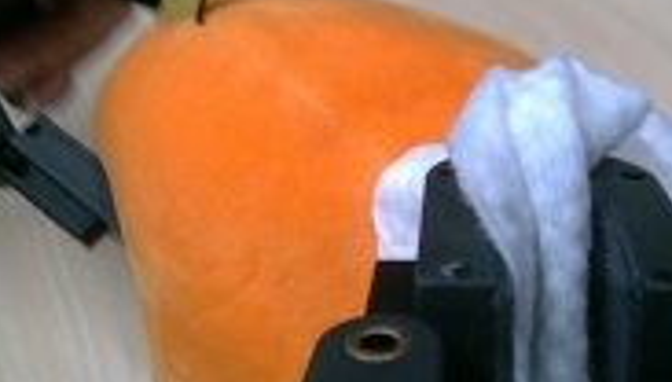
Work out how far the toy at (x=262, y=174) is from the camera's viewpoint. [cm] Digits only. 11.8
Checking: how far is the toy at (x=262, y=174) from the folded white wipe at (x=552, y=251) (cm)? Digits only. 4.8
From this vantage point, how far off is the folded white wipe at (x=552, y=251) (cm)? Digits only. 8.4
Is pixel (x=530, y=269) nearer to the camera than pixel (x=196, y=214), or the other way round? pixel (x=530, y=269)
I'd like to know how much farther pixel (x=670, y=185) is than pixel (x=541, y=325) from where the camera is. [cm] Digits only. 2.3
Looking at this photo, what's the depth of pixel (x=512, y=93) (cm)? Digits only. 9.0
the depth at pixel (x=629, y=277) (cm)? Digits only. 7.2
